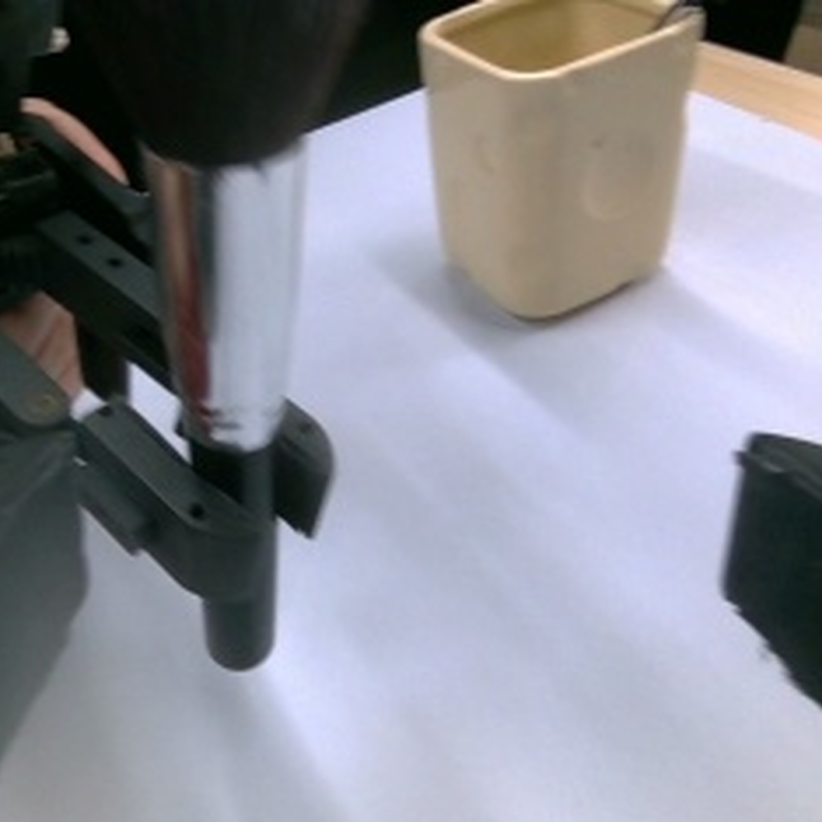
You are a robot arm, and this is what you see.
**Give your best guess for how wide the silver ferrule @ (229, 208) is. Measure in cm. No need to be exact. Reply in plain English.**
Probably around 2 cm.

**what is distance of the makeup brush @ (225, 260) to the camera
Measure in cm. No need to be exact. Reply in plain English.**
10 cm from the camera.

